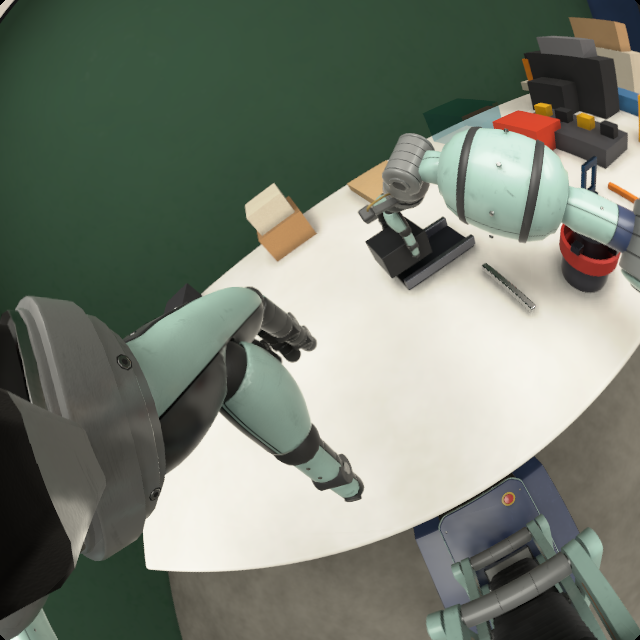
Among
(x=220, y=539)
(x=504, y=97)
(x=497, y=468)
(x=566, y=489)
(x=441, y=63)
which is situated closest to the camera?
(x=497, y=468)

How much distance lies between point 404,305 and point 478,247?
0.210m

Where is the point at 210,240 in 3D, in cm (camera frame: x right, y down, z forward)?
(-58.5, -42.5, 132.4)

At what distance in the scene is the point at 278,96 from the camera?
941 mm

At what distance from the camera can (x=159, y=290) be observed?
140.5 centimetres

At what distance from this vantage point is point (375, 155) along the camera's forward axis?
4.112ft

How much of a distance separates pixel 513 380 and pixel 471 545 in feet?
2.280

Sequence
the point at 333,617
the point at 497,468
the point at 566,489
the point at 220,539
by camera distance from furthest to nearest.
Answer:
the point at 333,617 > the point at 566,489 > the point at 220,539 > the point at 497,468

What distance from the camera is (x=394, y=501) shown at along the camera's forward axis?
1.049 feet

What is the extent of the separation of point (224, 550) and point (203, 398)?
1.860 ft

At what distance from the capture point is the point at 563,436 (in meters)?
0.691

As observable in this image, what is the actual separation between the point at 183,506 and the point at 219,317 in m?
0.680

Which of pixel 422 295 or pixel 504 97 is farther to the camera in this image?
pixel 504 97

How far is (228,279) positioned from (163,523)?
2.882ft

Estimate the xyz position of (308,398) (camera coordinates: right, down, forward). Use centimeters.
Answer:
(-2.2, 15.2, 50.8)

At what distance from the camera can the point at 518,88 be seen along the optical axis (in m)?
1.020

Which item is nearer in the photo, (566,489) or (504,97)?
(566,489)

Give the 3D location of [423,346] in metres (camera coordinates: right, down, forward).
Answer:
(0.179, 0.046, 0.443)

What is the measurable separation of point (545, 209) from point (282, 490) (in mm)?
545

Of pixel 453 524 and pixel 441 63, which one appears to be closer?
pixel 453 524

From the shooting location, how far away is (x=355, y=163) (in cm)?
126.2

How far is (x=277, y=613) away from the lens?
2.498ft

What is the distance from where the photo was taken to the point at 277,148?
43.90 inches
